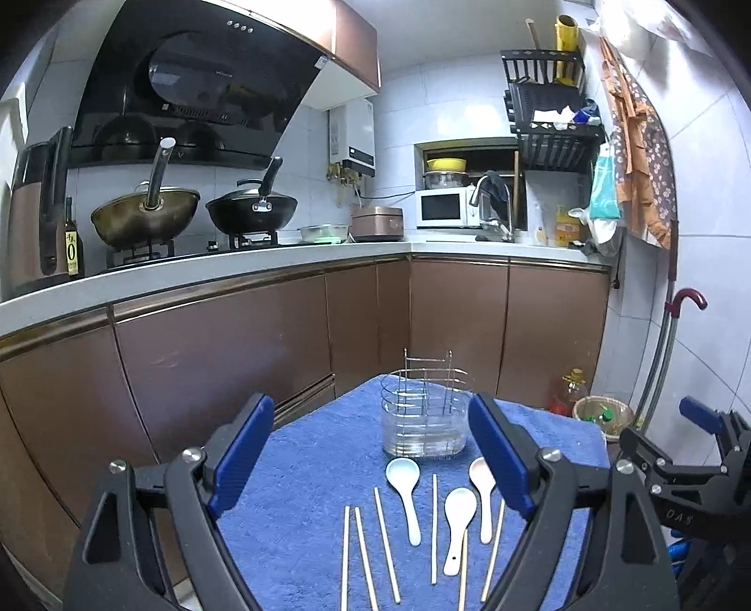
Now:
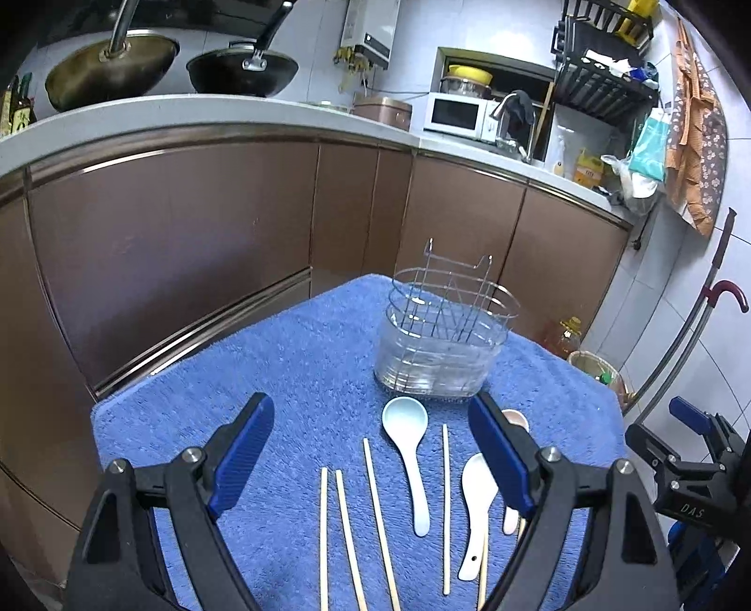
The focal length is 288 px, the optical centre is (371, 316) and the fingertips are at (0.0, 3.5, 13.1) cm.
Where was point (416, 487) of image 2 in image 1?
[411, 515]
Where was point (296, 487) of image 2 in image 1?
[328, 519]
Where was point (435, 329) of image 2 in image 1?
[417, 409]
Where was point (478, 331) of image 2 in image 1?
[452, 404]
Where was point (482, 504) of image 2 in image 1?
[461, 523]
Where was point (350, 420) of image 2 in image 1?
[365, 477]
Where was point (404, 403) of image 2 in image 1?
[401, 463]
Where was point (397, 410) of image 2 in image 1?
[397, 468]
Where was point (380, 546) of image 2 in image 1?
[385, 552]
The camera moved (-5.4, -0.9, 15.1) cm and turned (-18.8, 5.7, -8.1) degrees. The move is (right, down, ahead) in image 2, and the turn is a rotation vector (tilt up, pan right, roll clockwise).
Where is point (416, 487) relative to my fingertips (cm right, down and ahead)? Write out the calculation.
In image 1: (411, 515)
Lens distortion: too large to triangulate
Depth by eye ~ 22.9 cm
Right of the camera ~ 4.1 cm
Down from the camera ~ 15.7 cm
Offset = (right, down, depth) - fingertips = (4.1, 15.7, 22.9) - (0.0, 3.5, 13.1) = (4.1, 12.2, 9.8) cm
Between the fingers? no
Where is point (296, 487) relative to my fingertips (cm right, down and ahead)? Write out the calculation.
In image 1: (328, 519)
Lens distortion: too large to triangulate
Depth by eye ~ 22.0 cm
Right of the camera ~ -6.8 cm
Down from the camera ~ 15.4 cm
Offset = (right, down, depth) - fingertips = (-6.8, 15.4, 22.0) - (0.0, 3.5, 13.1) = (-6.8, 11.9, 8.9) cm
Between the fingers? no
